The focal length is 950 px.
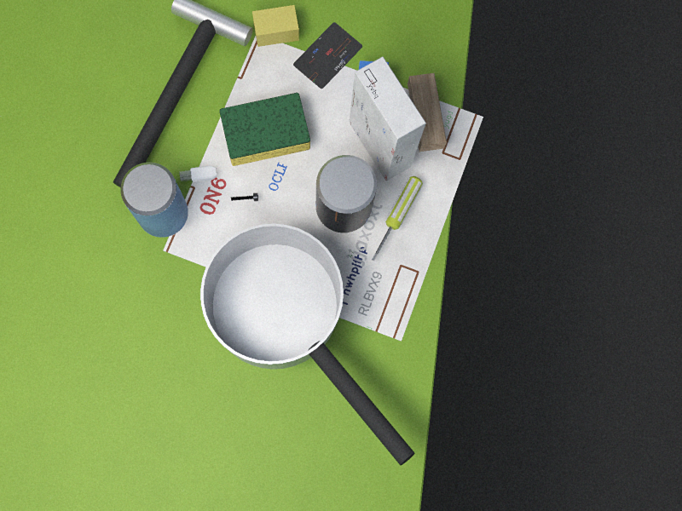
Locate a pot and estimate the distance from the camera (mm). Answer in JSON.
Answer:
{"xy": [285, 311], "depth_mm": 1225}

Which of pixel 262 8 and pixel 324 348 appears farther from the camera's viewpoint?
pixel 262 8

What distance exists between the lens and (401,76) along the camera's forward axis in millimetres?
1302

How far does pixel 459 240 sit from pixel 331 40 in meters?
0.898

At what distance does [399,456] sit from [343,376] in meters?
0.113

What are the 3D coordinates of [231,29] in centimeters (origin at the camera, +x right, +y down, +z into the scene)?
(-14.7, -30.4, 128.1)

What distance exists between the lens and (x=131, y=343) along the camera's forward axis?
3.986 ft

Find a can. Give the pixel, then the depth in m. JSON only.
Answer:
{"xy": [345, 193], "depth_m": 1.150}

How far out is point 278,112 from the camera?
1.246 meters

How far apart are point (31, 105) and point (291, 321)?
457 mm

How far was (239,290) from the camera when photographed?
4.032 feet

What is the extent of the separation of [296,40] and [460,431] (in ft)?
3.411

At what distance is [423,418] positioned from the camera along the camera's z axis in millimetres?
1207

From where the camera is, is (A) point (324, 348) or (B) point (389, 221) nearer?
(A) point (324, 348)

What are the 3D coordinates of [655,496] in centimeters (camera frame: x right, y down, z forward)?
(66.5, 51.2, 201.9)

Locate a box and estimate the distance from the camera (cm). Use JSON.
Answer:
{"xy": [384, 118], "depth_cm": 110.6}

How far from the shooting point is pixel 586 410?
80.81 inches

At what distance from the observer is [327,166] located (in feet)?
3.796

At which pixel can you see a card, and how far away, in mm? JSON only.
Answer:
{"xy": [327, 55], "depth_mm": 1304}

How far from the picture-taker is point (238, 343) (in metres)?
1.215
